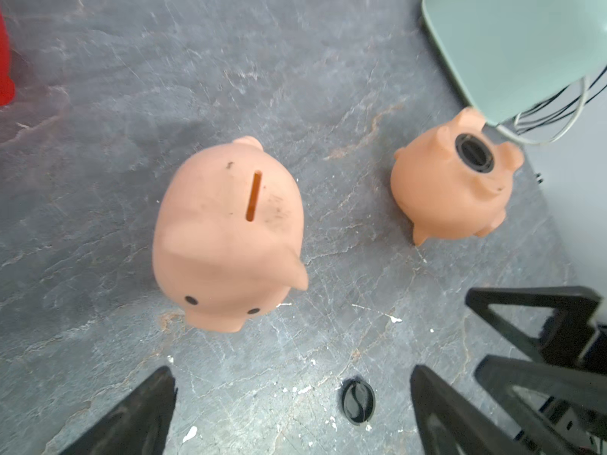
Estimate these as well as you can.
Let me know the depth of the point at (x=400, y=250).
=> Depth: 316 millimetres.
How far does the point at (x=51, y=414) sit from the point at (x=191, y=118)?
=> Looks like 238 millimetres.
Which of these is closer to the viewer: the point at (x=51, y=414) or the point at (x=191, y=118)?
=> The point at (x=51, y=414) is nearer.
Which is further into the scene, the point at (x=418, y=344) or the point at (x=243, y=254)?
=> Probably the point at (x=418, y=344).
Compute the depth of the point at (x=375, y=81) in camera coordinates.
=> 363 millimetres from the camera.
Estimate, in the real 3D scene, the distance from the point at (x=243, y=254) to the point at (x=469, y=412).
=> About 105 millimetres apart.
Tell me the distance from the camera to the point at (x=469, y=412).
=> I'd estimate 70 millimetres.
